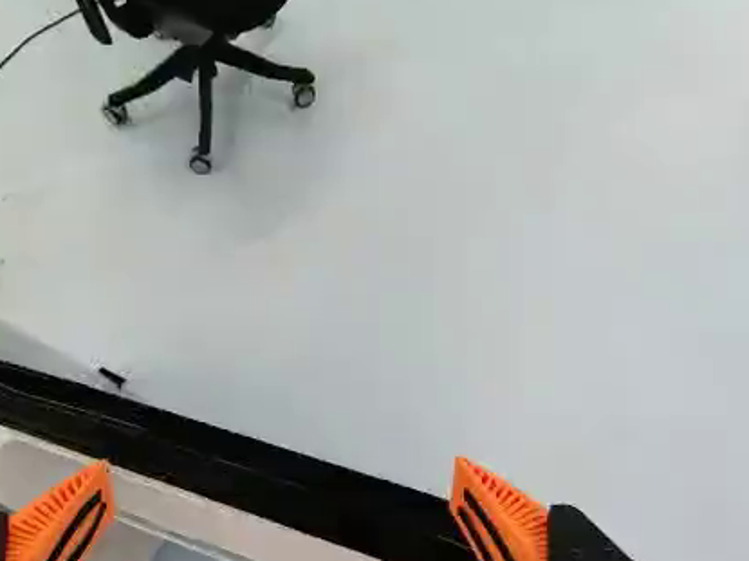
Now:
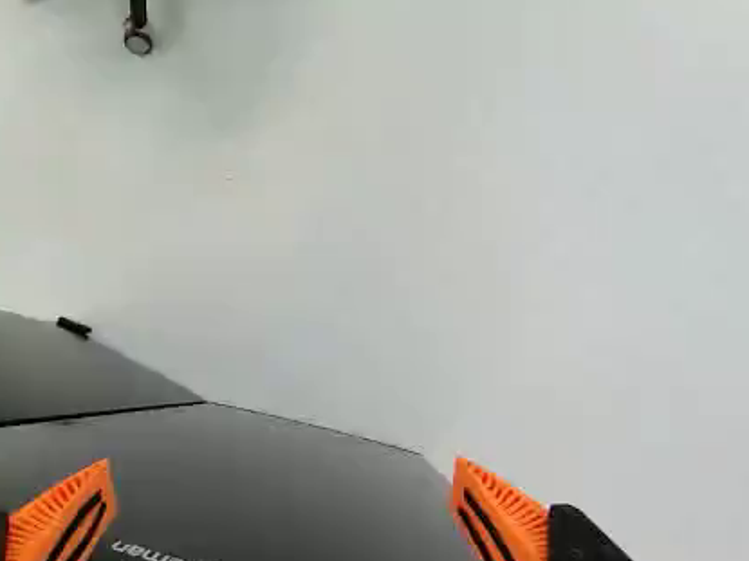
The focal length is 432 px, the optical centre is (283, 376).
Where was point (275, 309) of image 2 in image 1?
[291, 375]
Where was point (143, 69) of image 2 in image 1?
[202, 185]
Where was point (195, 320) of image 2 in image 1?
[220, 379]
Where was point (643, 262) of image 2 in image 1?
[607, 358]
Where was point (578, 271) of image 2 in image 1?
[552, 361]
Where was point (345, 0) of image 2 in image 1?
[364, 150]
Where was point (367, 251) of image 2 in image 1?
[373, 333]
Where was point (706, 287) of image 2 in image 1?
[663, 382]
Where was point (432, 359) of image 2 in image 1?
[427, 428]
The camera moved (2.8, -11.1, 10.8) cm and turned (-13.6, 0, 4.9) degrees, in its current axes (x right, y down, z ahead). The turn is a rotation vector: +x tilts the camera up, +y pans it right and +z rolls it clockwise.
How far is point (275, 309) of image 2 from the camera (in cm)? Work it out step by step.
Match in image 1: (291, 375)
Lens distortion: small
Corrected for the turn = (291, 375) rotated by (13.6, 0, -4.9) degrees = (287, 270)
Shift in y = 270 - 309 = -39 px
Pixels from centre = 270 - 376 = -106 px
Depth = (focal length · move down - pixels from centre · move ahead) / shift = (432 · (-11.1) - (-106) · 10.8) / (-39) = (-4795.2 - (-1144.8)) / (-39) = -3650.4 / (-39) = 93.6 cm
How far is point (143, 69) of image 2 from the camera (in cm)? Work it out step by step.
Match in image 1: (202, 185)
Lens distortion: small
Corrected for the turn = (202, 185) rotated by (13.6, 0, -4.9) degrees = (167, 55)
Shift in x = 167 - 143 = 24 px
Pixels from centre = 167 - 283 = -116 px
Depth = (focal length · move right - pixels from centre · move ahead) / shift = (432 · 2.8 - (-116) · 10.8) / 24 = (1209.6 - (-1252.8)) / 24 = 2462.4 / 24 = 102.6 cm
